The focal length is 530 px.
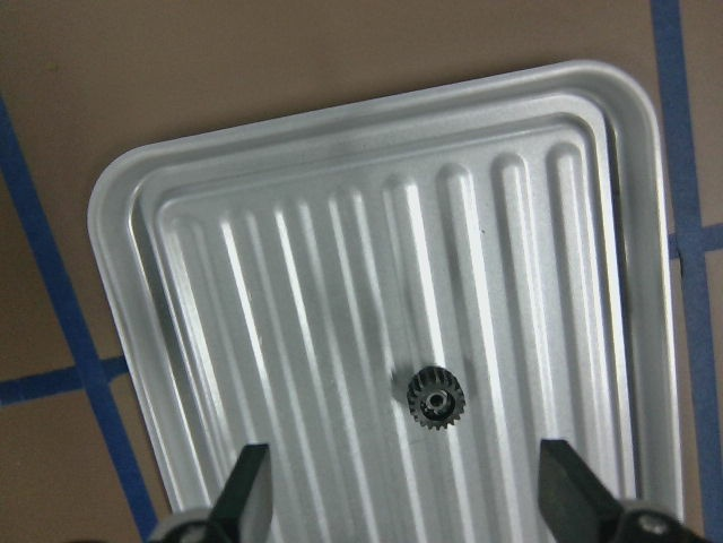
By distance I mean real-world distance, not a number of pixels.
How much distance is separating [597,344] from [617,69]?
0.335 feet

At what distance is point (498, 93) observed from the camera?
0.600 ft

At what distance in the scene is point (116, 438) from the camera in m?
0.21

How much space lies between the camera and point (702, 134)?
192 mm

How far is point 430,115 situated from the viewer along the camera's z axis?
0.615ft

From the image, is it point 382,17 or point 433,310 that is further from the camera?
point 433,310

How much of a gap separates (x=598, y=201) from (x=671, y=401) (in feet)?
0.28

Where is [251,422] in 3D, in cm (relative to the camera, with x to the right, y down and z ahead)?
(-4.6, 6.1, 21.3)

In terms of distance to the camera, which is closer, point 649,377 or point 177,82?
point 177,82

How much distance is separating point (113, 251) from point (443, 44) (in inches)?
5.45

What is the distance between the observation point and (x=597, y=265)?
0.660ft

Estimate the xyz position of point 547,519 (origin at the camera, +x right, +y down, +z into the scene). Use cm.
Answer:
(5.0, 6.8, 14.4)

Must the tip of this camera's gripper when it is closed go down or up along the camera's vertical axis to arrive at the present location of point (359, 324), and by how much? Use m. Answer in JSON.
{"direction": "up", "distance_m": 0.037}

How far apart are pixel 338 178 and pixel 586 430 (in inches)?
5.66

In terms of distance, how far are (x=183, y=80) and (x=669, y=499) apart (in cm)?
25.5

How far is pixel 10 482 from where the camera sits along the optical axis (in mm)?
218

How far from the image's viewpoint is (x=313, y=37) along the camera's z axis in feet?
0.60

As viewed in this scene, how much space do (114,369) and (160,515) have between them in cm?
6.7

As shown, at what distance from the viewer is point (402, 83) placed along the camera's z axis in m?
0.19

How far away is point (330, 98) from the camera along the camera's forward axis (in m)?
0.19

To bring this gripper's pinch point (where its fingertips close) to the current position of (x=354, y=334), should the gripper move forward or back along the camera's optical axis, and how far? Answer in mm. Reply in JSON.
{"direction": "forward", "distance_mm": 46}

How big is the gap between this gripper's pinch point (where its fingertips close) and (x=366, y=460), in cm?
6.2

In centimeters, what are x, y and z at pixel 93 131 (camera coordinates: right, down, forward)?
(-9.8, -5.0, 18.9)

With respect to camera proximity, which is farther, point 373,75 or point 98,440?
point 98,440

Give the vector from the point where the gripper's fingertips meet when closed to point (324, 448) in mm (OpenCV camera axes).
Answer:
(-28, 15, 56)
